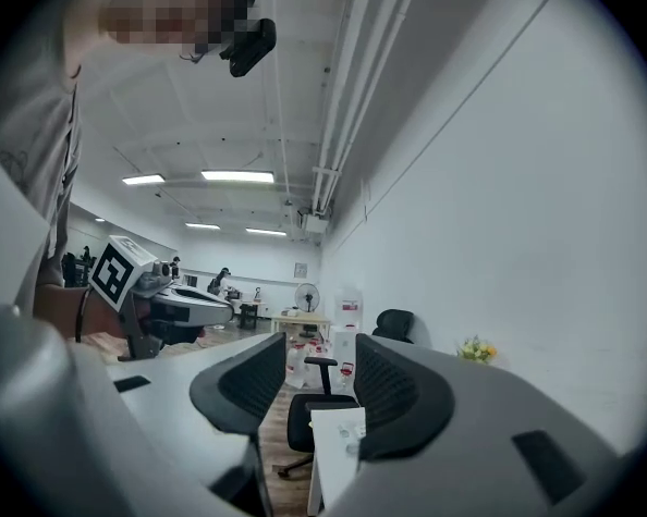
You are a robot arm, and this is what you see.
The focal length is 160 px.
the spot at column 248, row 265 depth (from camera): 539 centimetres
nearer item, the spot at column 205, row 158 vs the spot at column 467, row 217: the spot at column 467, row 217
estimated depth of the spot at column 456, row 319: 59 centimetres
